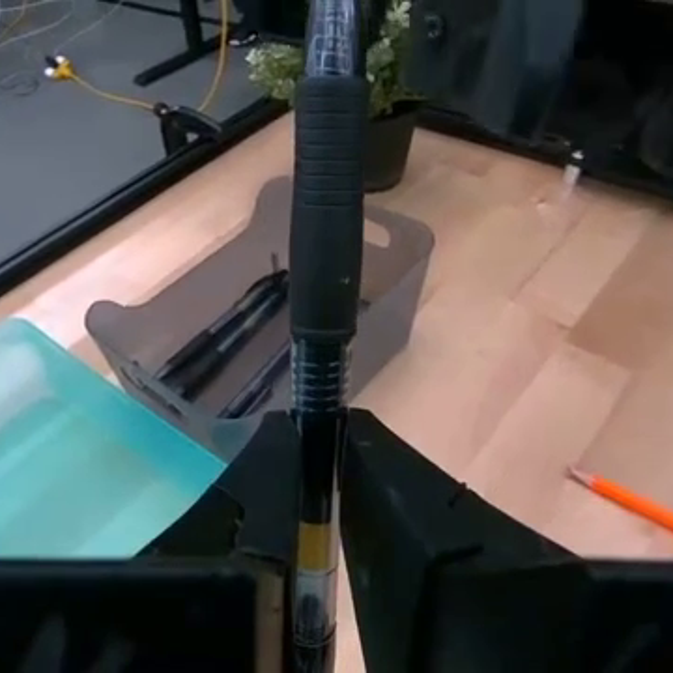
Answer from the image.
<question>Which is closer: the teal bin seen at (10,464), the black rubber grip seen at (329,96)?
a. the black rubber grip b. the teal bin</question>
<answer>a</answer>
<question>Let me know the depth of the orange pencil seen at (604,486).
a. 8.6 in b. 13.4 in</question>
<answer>b</answer>
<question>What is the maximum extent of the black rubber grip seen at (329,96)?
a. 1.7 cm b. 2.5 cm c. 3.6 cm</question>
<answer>c</answer>
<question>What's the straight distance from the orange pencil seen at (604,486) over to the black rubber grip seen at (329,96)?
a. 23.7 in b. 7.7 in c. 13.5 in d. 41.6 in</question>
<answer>c</answer>
